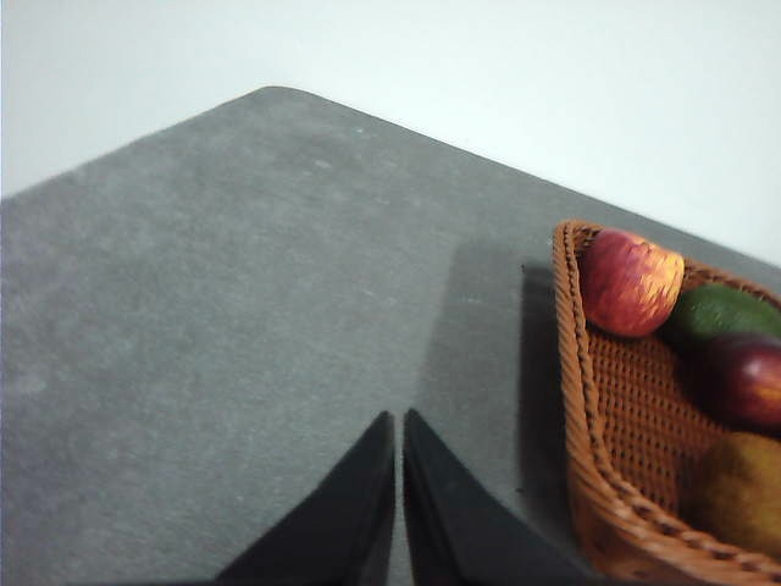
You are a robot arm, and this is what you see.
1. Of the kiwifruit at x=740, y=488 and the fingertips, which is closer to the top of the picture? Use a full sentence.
The fingertips are closer to the top edge than the kiwifruit at x=740, y=488.
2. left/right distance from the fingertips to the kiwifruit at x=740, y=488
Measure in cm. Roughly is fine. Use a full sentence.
Measured sideways from the fingers, the position of the kiwifruit at x=740, y=488 is 15cm right.
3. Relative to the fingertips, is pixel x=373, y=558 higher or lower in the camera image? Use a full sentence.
In the camera image, pixel x=373, y=558 appears lower than the fingertips.
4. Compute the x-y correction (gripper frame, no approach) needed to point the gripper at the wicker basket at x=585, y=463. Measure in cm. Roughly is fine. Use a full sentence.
To center the wicker basket at x=585, y=463 on the tool axis, the gripper moves 7cm right and 7cm down.
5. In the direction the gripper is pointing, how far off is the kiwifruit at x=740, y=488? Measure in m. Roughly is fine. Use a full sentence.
To be level with the kiwifruit at x=740, y=488, the gripper must still advance 0.10m.
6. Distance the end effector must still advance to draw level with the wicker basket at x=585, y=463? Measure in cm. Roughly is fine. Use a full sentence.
Counting only the direction the gripper points, the wicker basket at x=585, y=463 is ahead of the jaw tips by 7cm.
